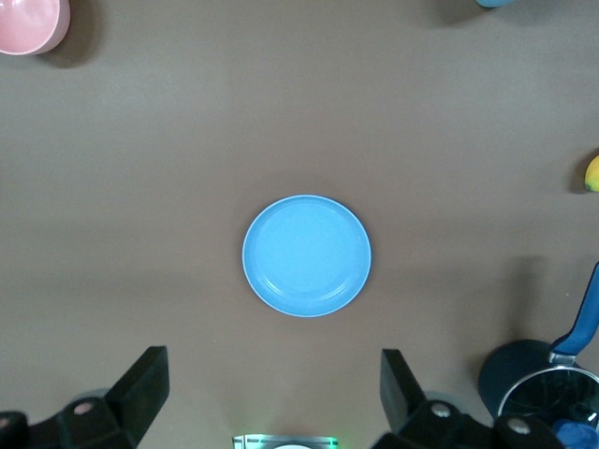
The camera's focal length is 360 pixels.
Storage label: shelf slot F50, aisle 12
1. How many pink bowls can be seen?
There is one pink bowl.
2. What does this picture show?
A robot gripper's view looking down on a plain greyish surface with a round blue dish in the middle, a pink bowl at the upper left, a dark pot at the lower right and a yellow item at the right edge.
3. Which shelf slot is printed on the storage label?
Slot F50
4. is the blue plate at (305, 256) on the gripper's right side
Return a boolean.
True
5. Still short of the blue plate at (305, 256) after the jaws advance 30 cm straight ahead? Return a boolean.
True
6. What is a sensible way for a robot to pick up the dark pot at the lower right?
Grip it by its handle
